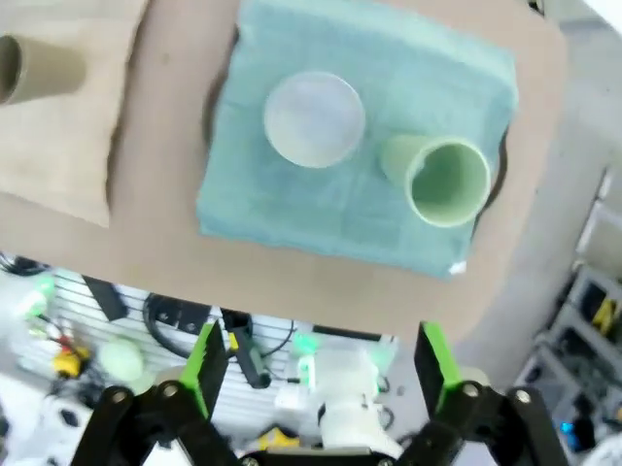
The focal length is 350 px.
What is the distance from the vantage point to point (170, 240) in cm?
50.0

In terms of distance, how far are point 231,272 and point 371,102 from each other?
31.7cm

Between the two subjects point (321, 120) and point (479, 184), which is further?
point (321, 120)

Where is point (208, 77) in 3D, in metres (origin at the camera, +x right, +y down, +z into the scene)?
(-0.137, -0.220, 0.417)

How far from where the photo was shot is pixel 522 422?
77mm

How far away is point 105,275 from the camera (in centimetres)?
51.5

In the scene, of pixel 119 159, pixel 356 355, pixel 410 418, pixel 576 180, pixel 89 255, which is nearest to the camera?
pixel 119 159

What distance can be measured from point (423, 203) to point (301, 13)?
0.900 feet

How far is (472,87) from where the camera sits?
42.0 cm

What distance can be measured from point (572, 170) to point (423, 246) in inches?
57.92

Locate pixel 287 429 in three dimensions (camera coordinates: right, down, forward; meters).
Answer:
(-0.068, 0.506, 0.862)

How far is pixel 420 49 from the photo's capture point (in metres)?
0.39

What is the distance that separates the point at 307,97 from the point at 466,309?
0.44 metres

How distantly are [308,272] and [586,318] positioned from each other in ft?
6.17

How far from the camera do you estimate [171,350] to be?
2.420 feet

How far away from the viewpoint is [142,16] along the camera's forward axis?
0.37 metres

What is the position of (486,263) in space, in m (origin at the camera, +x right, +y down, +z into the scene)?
(0.292, 0.034, 0.541)

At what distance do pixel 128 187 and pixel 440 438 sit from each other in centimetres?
50.9

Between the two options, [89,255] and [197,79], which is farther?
[89,255]

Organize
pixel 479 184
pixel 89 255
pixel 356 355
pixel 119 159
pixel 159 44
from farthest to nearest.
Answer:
pixel 356 355, pixel 89 255, pixel 119 159, pixel 159 44, pixel 479 184

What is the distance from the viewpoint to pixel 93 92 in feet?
1.31

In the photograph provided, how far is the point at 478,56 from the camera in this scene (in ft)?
1.35

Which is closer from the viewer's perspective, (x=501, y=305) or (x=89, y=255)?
(x=89, y=255)
